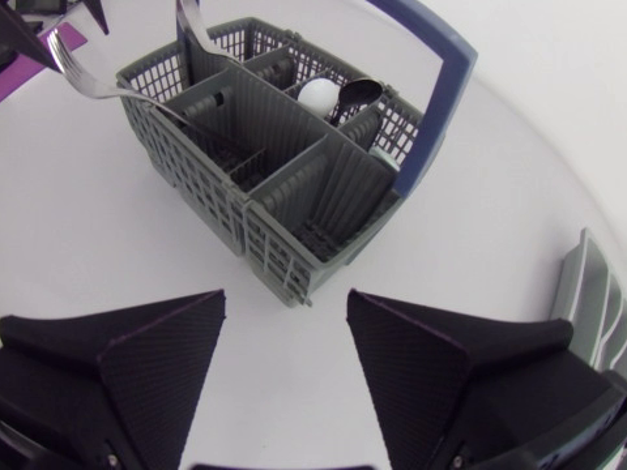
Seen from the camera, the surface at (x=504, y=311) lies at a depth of 11.0 inches.
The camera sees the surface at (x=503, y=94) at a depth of 19.2 inches.
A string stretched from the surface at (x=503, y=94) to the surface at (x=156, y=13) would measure 29.8 inches.
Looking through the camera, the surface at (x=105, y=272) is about 8.6 inches away.
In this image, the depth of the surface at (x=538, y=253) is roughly 12.9 inches.
